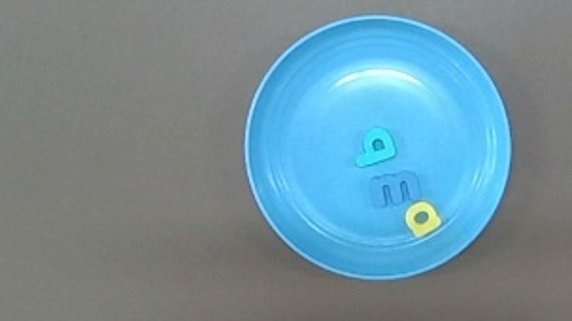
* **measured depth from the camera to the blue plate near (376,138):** 0.556 meters
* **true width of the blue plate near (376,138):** 0.196 meters
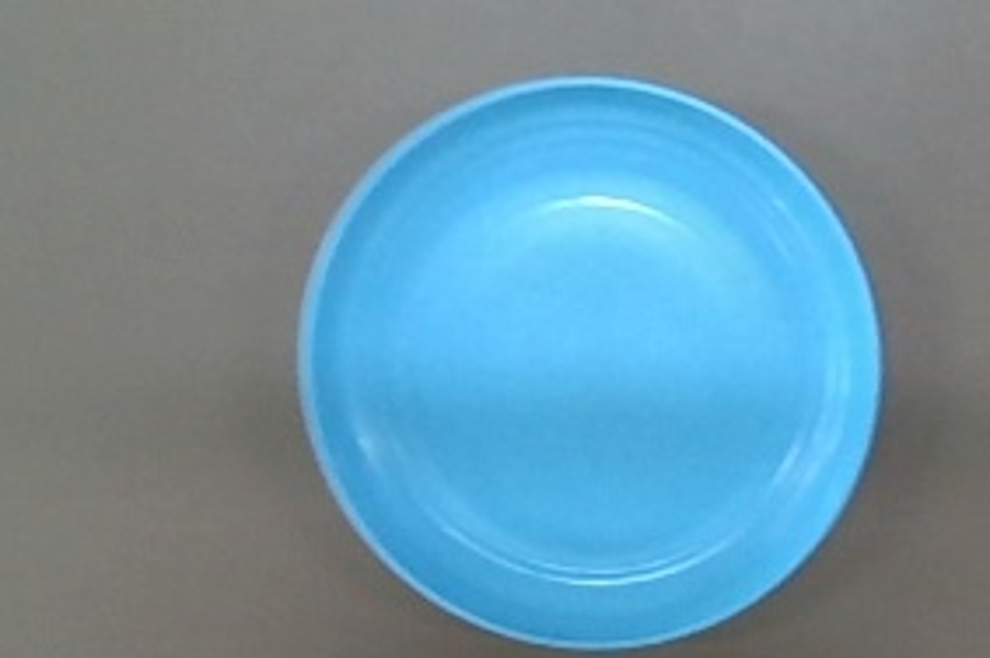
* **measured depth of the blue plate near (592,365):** 0.479 meters
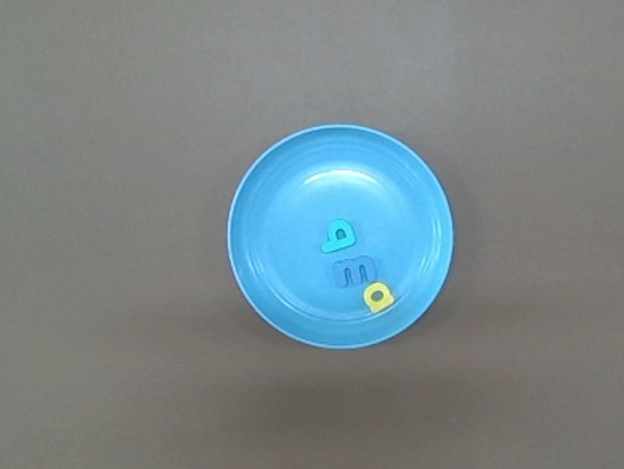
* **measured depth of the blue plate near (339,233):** 0.558 meters
